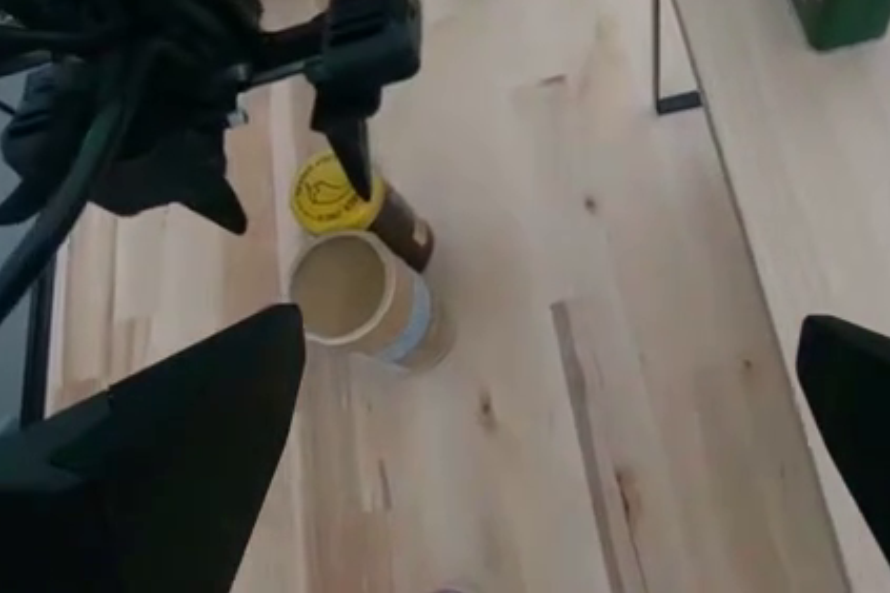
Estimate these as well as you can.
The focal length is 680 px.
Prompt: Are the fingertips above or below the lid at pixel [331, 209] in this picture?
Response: below

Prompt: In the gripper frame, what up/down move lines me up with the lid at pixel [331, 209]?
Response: 5.9 cm down

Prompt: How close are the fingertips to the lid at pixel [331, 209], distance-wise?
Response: 26.0 cm

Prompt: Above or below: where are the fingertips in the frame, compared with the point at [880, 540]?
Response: above

